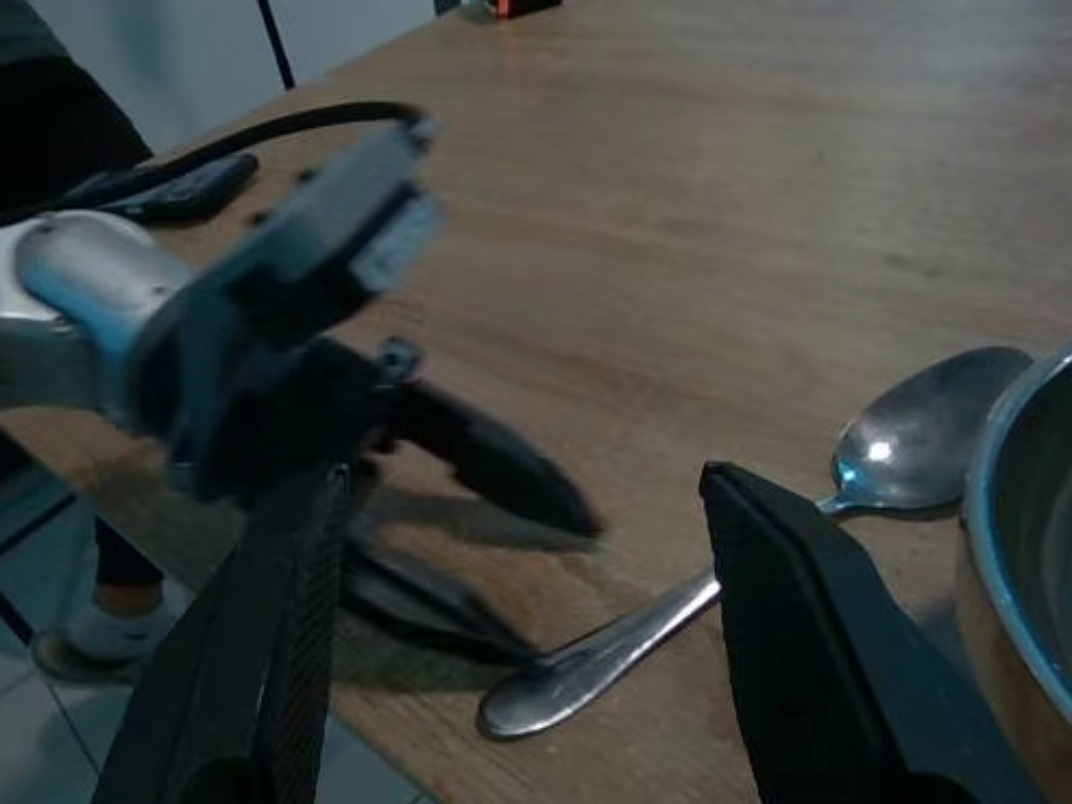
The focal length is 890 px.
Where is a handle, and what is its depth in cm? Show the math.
Location: (567, 680)
Edges: (587, 634), (614, 683)
Size in pixels = √((614 − 587)² + (683 − 634)²) = 56 px
True size ≈ 1.3 cm
Depth = focal length × true size / size in pixels = 890 × 1.3 / 56 = 20.7 cm
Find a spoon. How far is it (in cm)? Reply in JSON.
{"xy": [900, 458], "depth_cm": 23.0}
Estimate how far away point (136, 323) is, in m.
0.229
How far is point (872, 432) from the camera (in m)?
0.239
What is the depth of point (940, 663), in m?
0.072
